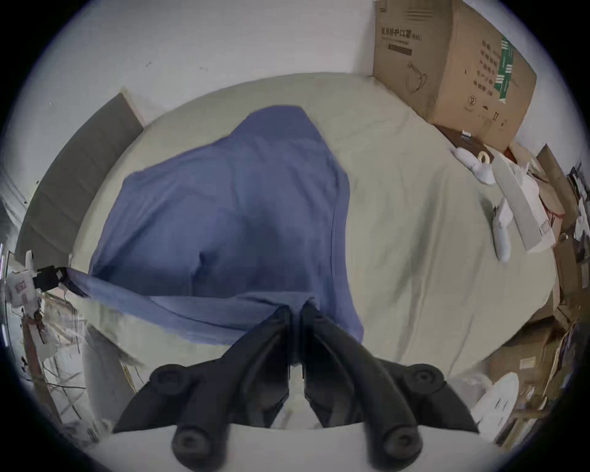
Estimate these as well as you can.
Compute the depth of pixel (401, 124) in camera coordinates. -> 35.1 centimeters
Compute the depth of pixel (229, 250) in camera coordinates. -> 21.5 centimeters
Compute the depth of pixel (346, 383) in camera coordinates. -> 4.5 centimeters
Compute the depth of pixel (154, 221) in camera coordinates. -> 25.9 centimeters
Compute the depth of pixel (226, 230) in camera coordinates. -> 23.1 centimeters
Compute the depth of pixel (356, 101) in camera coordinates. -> 41.9 centimeters
